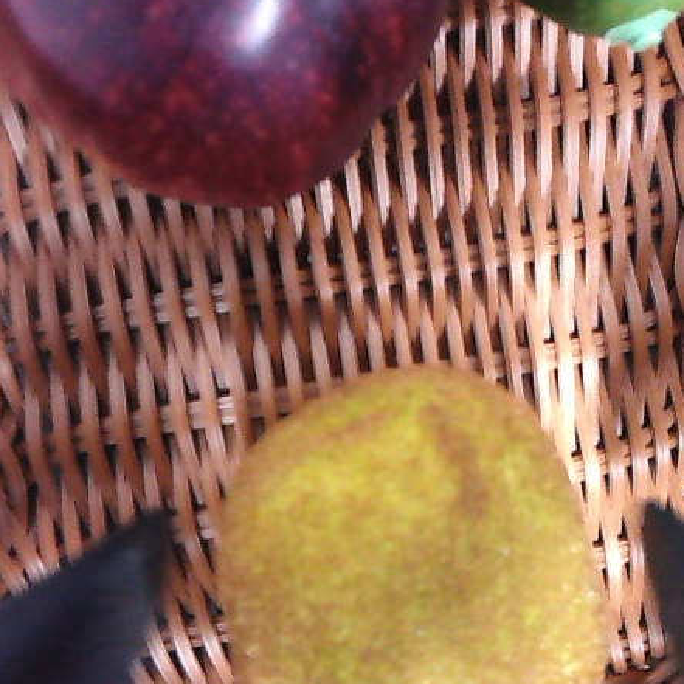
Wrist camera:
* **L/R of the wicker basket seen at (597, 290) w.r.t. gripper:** right
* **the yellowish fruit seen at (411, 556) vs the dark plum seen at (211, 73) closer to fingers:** the yellowish fruit
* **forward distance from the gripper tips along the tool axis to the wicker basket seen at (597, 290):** 29 mm
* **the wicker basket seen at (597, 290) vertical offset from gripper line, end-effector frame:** up 34 mm
